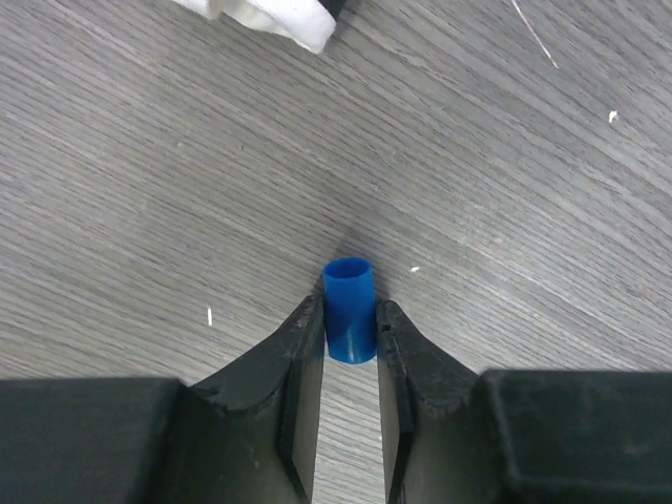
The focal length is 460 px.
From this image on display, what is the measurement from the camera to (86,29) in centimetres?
11.6

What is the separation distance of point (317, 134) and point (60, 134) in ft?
0.230

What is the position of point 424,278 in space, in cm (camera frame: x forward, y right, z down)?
(14.7, 2.9, 0.9)

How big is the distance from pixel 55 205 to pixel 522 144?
0.137 m

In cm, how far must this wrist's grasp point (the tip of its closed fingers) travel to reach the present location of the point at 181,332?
5.7

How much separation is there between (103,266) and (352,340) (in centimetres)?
8.0

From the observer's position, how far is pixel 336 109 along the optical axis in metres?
0.125

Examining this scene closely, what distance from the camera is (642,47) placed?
0.119 meters

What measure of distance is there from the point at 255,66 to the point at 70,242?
0.077m

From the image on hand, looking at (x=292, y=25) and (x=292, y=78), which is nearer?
(x=292, y=25)

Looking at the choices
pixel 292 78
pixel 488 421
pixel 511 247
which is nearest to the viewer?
pixel 488 421

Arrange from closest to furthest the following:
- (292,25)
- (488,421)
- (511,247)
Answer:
(488,421) → (292,25) → (511,247)

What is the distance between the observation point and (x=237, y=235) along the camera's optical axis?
0.140 meters

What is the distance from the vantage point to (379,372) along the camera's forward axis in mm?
151

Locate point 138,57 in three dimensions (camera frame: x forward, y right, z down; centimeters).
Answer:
(11.9, -5.1, -5.0)

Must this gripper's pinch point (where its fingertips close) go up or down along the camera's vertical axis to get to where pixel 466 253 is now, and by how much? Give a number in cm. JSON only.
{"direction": "up", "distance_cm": 1.8}

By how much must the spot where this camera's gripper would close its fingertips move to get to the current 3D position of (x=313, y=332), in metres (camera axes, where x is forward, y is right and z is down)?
(-0.031, -0.010, 0.002)

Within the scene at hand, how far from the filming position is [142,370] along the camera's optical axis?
160 mm

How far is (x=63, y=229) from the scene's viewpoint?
13.8 cm

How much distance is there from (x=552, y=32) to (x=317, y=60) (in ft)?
0.206

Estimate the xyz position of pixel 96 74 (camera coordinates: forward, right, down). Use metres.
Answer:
(0.120, -0.062, -0.046)

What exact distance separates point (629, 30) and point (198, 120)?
11.9cm

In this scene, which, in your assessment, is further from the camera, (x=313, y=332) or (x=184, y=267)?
(x=184, y=267)

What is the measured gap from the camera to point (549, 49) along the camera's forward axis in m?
0.119

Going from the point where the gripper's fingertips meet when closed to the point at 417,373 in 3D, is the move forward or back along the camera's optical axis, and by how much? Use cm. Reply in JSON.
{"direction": "back", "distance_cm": 6.7}

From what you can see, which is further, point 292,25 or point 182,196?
point 182,196

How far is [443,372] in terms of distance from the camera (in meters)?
0.082
